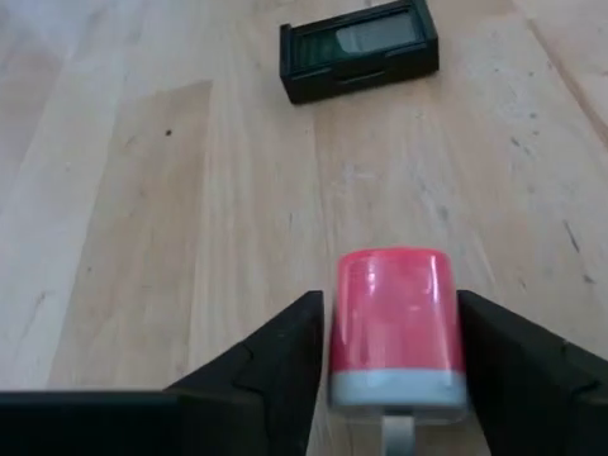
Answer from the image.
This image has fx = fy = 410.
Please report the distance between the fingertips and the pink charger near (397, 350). Around 0.029 m, I'd say.
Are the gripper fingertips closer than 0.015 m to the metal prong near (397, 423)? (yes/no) No.
